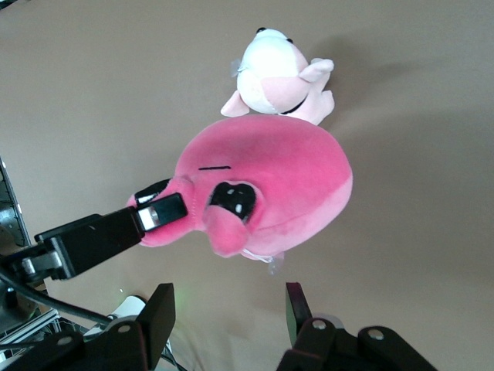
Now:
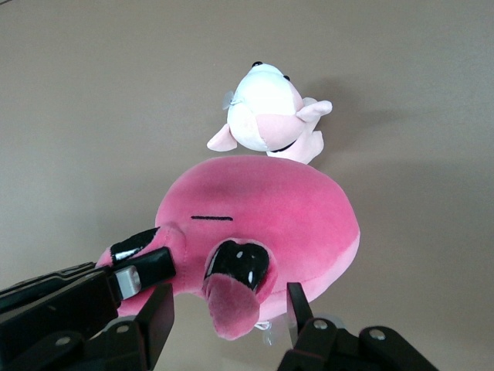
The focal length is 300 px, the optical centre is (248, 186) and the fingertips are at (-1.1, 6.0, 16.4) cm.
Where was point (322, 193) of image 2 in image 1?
[311, 142]
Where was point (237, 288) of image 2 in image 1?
[225, 215]
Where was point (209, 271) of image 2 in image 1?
[207, 205]
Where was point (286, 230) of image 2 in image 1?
[276, 174]
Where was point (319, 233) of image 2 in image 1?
[306, 176]
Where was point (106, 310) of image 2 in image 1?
[132, 234]
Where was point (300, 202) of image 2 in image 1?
[289, 150]
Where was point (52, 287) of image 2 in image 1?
[93, 218]
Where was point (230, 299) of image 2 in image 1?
[220, 223]
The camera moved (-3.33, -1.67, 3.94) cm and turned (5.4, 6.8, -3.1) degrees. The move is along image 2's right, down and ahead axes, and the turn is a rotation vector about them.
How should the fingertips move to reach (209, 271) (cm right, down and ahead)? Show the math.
Match in image 1: (207, 205)
Lens distortion: small
Without the rotation = (207, 205) rotated by (-5.4, -6.8, 3.1) degrees = (168, 231)
Shift in x = 168 - 209 = -41 px
Pixels from centre = 168 - 248 = -80 px
Depth = (focal length * move right - pixels from centre * move ahead) / shift = (300 * (-3.33) - (-80) * 3.94) / (-41) = (-999 - (-315.2)) / (-41) = -683.8 / (-41) = 16.7 cm
Right of the camera = (x - centre x) * depth / focal length = (209 - 248) * 16.7 / 300 = -2.2 cm
Down from the camera = (y - centre y) * depth / focal length = (271 - 186) * 16.7 / 300 = 4.7 cm
Offset = (right, down, depth) - fingertips = (-2.2, 4.7, 16.7) - (-1.1, 6.0, 16.4) = (-1.1, -1.3, 0.3) cm
Is that point where the fingertips would close? maybe
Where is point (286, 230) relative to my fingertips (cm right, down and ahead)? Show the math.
Match in image 1: (276, 174)
Lens distortion: small
Without the rotation = (276, 174) rotated by (-5.4, -6.8, 3.1) degrees = (240, 203)
Shift in x = 240 - 286 = -46 px
Pixels from centre = 240 - 248 = -8 px
Depth = (focal length * move right - pixels from centre * move ahead) / shift = (300 * (-3.33) - (-8) * 3.94) / (-46) = (-999 - (-31.52)) / (-46) = -967.48 / (-46) = 21.0 cm
Right of the camera = (x - centre x) * depth / focal length = (286 - 248) * 21.0 / 300 = 2.7 cm
Down from the camera = (y - centre y) * depth / focal length = (230 - 186) * 21.0 / 300 = 3.1 cm
Offset = (right, down, depth) - fingertips = (2.7, 3.1, 21.0) - (-1.1, 6.0, 16.4) = (3.8, -2.9, 4.6) cm
Is that point where the fingertips would close? no
